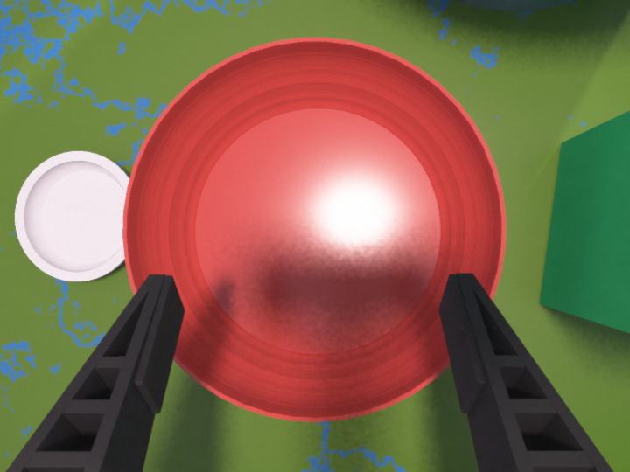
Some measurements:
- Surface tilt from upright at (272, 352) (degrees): 37
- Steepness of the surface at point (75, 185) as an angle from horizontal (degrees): 0
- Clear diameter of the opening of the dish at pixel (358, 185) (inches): 5.5
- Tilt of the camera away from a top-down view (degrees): 5
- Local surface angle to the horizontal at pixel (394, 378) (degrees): 70
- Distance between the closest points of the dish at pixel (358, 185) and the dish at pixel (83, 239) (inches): 0.7
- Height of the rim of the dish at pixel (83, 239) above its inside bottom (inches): 0.3
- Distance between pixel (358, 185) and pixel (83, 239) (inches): 5.1
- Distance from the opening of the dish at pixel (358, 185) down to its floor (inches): 1.4
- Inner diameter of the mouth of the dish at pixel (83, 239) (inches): 2.0
